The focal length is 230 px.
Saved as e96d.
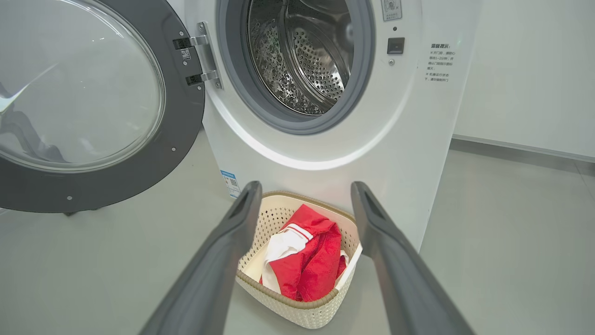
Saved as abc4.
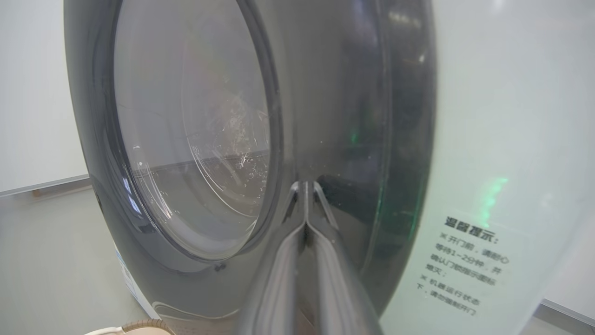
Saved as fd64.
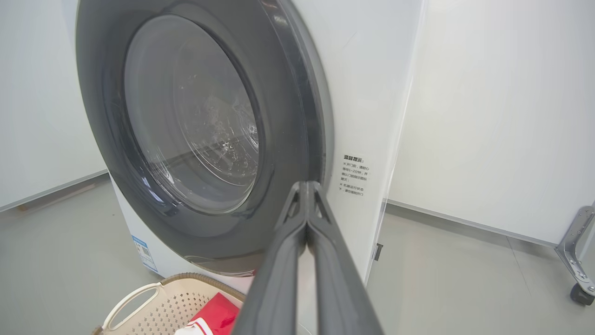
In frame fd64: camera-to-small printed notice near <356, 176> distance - 28 cm
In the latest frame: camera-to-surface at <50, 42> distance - 78 cm
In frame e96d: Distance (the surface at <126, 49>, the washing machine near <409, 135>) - 52 cm
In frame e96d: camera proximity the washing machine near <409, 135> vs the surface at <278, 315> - The washing machine near <409, 135>
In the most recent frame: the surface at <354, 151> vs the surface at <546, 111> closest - The surface at <354, 151>
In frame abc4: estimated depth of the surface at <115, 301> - 60 cm
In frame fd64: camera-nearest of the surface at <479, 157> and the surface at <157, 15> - The surface at <157, 15>
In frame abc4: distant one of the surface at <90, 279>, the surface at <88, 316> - The surface at <90, 279>
